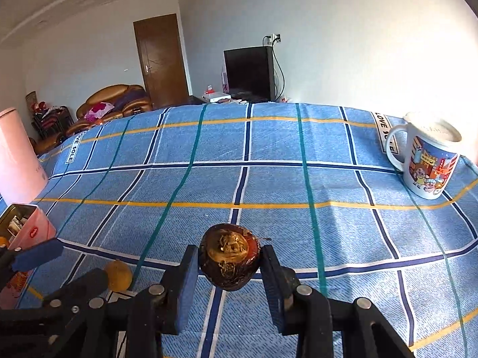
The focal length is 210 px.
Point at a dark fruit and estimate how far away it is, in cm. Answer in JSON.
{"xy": [230, 258], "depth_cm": 10.7}
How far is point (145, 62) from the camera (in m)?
3.202
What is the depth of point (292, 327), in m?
0.062
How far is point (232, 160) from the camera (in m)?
0.276
